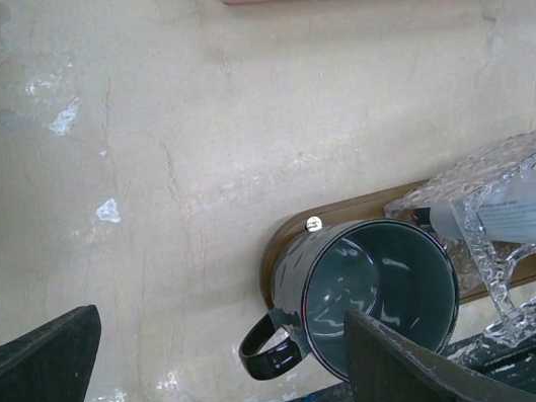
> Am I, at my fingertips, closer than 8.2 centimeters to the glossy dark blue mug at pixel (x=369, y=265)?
no
